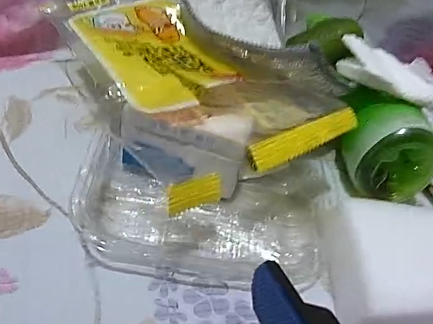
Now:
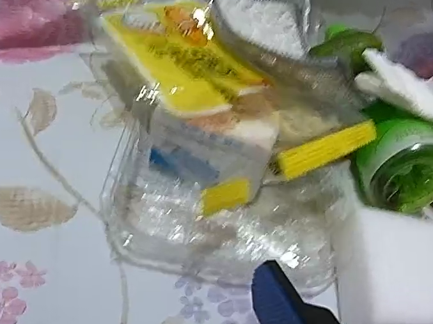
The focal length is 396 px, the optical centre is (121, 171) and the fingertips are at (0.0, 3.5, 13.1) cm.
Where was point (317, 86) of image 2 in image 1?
[292, 74]
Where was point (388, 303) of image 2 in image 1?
[380, 297]
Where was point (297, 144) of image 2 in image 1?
[271, 135]
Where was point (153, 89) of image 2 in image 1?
[119, 88]
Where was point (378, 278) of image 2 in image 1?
[370, 271]
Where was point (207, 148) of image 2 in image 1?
[179, 145]
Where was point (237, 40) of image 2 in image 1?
[209, 35]
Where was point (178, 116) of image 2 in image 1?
[145, 113]
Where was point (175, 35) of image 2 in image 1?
[146, 34]
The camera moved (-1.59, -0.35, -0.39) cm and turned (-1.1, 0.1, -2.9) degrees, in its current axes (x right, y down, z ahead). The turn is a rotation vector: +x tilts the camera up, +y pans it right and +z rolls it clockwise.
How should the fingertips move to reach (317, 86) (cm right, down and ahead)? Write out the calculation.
Match in image 1: (292, 74)
Lens distortion: too large to triangulate
Depth by eye ≈ 19.9 cm
Right of the camera ≈ 11.0 cm
Down from the camera ≈ -4.8 cm
Offset = (right, down, depth) - fingertips = (11.0, -4.8, 19.9) - (0.0, 3.5, 13.1) = (11.0, -8.3, 6.8) cm
Between the fingers? no
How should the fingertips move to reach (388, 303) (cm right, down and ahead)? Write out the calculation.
Match in image 1: (380, 297)
Lens distortion: too large to triangulate
Depth by eye ≈ 15.7 cm
Right of the camera ≈ 13.3 cm
Down from the camera ≈ 6.6 cm
Offset = (right, down, depth) - fingertips = (13.3, 6.6, 15.7) - (0.0, 3.5, 13.1) = (13.3, 3.1, 2.6) cm
Between the fingers? no
